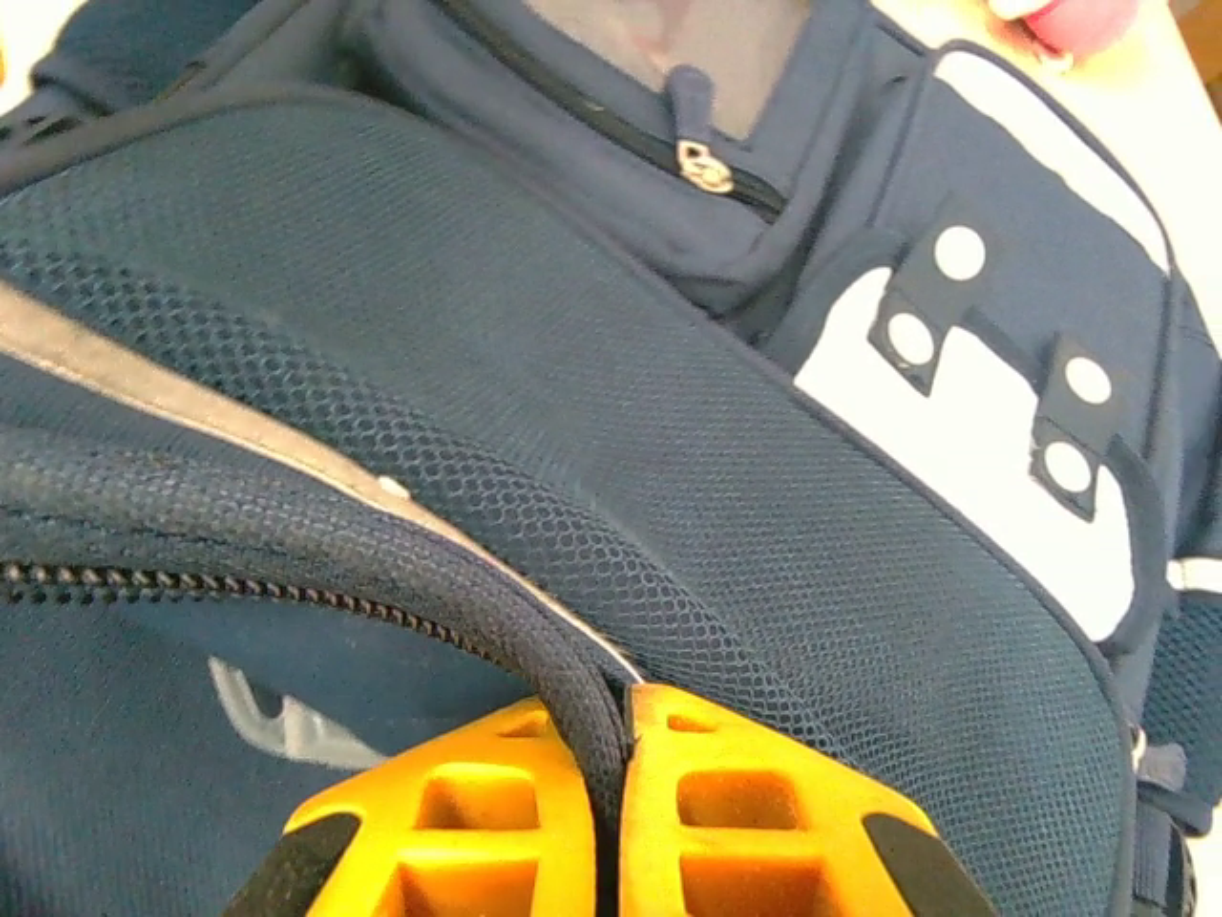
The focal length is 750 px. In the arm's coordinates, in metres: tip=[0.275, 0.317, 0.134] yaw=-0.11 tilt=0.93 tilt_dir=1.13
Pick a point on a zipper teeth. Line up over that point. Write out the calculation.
Zipper teeth: at (35, 583)
Going straight down, the gripper lands at: (523, 735)
Offset right in the picture ≈ -0.058 m
Offset up in the picture ≈ 0.008 m
Picture right, in the arm's axes = (cos(yaw), sin(yaw)) = (cos(-0.11), sin(-0.11)) = (0.994, -0.110)
Picture up, in the arm's axes = (-sin(yaw), cos(yaw)) = (0.110, 0.994)
Move = offset right × picture right + offset up × picture up = -0.058 × (0.994, -0.110) + 0.008 × (0.110, 0.994) = (-0.057, 0.014) m
New position = tip + move = (0.275, 0.317) + (-0.057, 0.014) = (0.218, 0.331) m
Distance to move = √((-0.057)² + 0.014²) = 0.059 m
Lined up before the move (within 0.02 m)? 0.059 ≥ 0.02, so no
